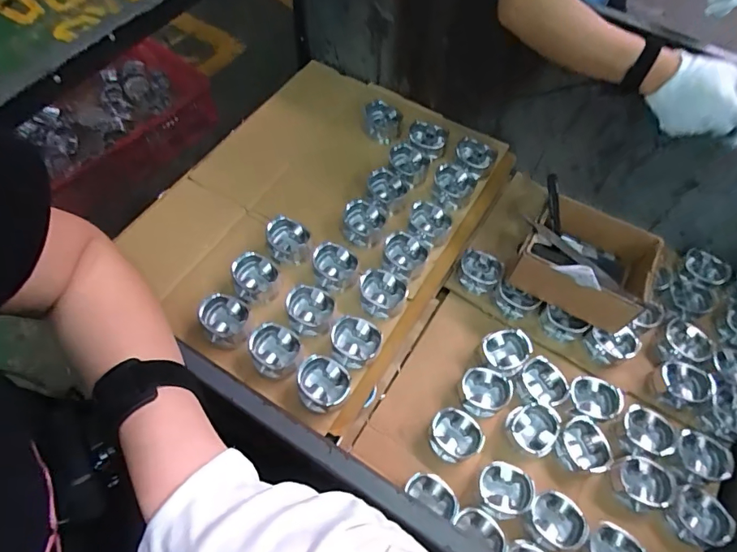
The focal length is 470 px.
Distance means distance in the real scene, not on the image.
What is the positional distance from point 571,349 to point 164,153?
120.9cm

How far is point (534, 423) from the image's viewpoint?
728mm

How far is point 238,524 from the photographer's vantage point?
0.234m

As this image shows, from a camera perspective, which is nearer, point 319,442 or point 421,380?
point 319,442

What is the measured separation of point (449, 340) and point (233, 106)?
1.054 meters

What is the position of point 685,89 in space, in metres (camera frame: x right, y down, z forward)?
(0.407, -0.239, 0.609)

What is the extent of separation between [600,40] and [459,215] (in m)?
0.341

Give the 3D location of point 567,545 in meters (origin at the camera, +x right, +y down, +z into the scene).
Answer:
(0.271, 0.367, 0.645)

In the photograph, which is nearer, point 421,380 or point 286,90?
point 421,380

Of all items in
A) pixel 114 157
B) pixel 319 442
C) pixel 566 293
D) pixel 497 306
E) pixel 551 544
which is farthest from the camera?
pixel 114 157

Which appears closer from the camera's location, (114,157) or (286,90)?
(286,90)

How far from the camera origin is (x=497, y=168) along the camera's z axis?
91.7 cm

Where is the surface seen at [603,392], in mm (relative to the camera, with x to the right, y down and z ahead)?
(377, 187, 759)

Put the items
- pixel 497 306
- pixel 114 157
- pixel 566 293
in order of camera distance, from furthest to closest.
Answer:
1. pixel 114 157
2. pixel 497 306
3. pixel 566 293

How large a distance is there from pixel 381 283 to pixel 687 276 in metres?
0.566

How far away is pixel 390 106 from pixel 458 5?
0.213m

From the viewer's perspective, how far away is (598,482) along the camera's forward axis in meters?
0.713

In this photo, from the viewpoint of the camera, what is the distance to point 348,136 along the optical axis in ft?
3.186

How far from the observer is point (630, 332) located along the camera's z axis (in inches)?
31.20

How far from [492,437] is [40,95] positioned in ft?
2.633

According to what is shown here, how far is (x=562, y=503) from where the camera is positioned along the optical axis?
0.665m

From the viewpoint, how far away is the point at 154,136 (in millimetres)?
1360

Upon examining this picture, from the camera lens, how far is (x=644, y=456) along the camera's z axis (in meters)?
0.700
